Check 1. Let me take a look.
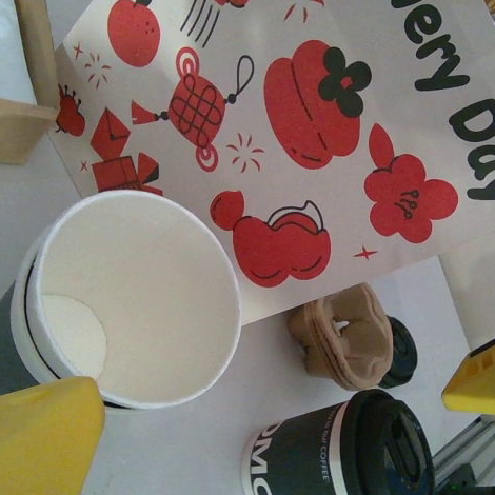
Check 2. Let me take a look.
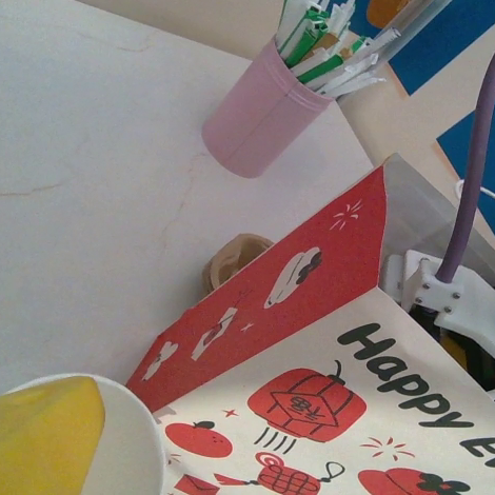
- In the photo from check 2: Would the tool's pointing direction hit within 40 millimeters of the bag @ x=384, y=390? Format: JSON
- {"result": false}
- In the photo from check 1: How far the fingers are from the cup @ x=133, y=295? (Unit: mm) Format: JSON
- {"result_mm": 160}
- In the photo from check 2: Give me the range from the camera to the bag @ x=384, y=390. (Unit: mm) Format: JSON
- {"result_mm": 172}
